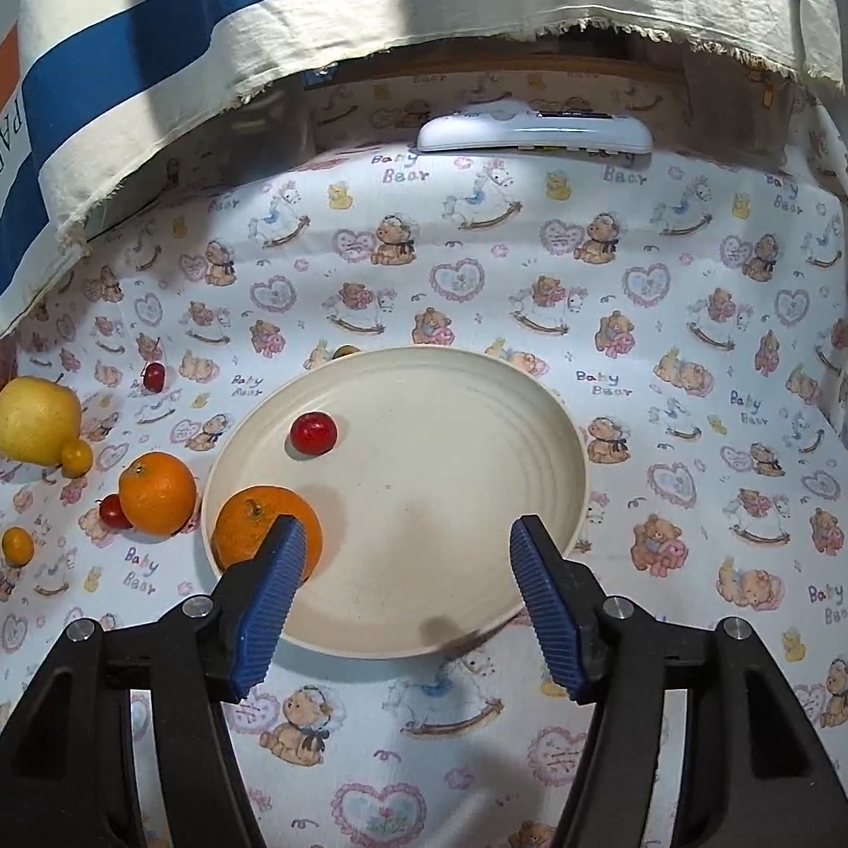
1. If this picture were rotated 90 degrees counterclockwise, which of the small red fruit near (313, 434) or the white remote would be further left?
the white remote
2. After an up-down flip of the picture, where would the orange near (158, 484) sit relative to the white remote: right or left?
left
3. Suppose the arm on whichever side of the frame is closer handles the bear-print cloth near (674, 292). Is that the left-side arm?
no
4. Left or right: which direction should I push the bear-print cloth near (674, 292) to widen its gap from the photo's centre line?
right
5. In the camera's image, would moving the small red fruit near (313, 434) straight to the left head it toward the orange near (158, 484)?
yes
6. From the camera's view, is the claim 'the white remote is not left of the small red fruit near (313, 434)' mistaken?
no
